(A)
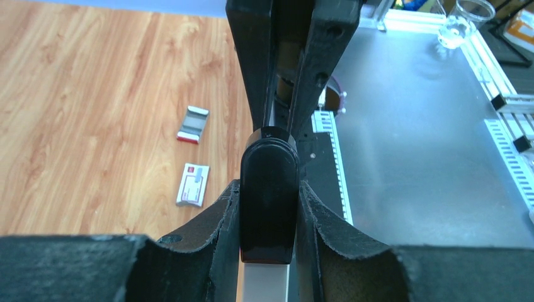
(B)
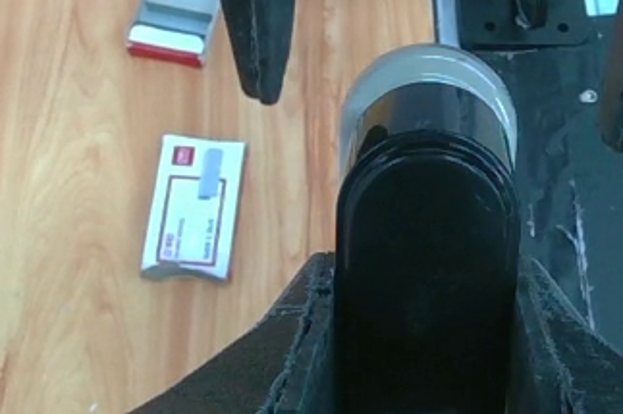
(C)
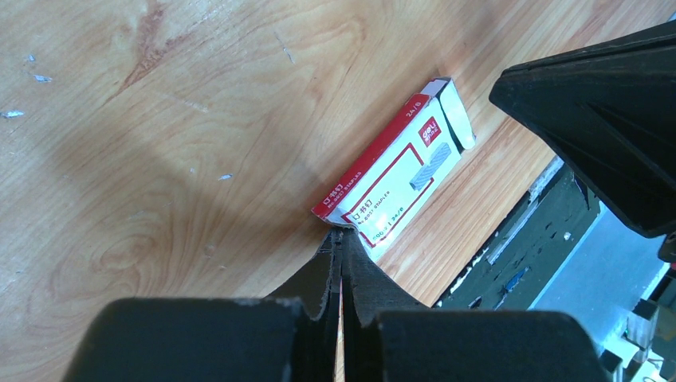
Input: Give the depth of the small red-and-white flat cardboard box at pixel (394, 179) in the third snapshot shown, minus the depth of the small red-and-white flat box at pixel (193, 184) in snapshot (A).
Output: -278 millimetres
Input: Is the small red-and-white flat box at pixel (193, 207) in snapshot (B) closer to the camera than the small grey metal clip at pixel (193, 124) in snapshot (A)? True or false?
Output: true
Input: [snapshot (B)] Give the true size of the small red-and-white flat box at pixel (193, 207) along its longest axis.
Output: about 65 millimetres
